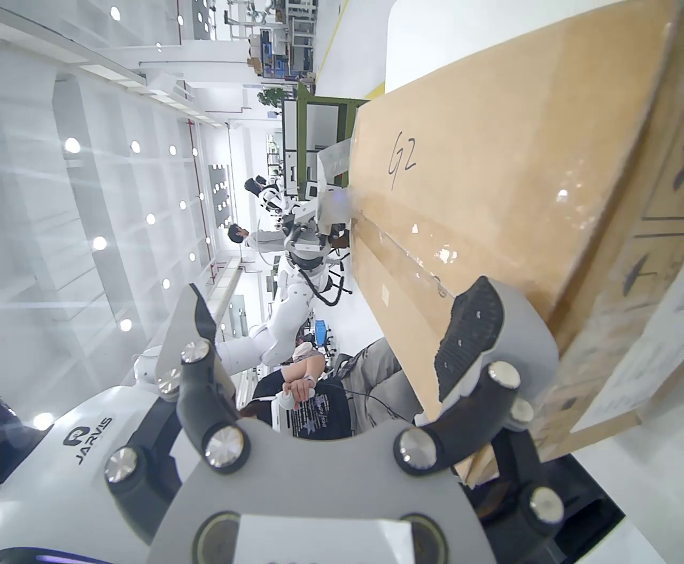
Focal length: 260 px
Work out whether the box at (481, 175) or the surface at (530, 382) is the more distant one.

The box at (481, 175)

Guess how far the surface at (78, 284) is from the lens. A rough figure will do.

Around 381 centimeters

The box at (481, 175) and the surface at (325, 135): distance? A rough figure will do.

Around 186 centimeters

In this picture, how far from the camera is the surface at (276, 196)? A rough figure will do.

Around 320 centimeters

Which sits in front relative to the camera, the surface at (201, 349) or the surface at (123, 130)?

The surface at (201, 349)

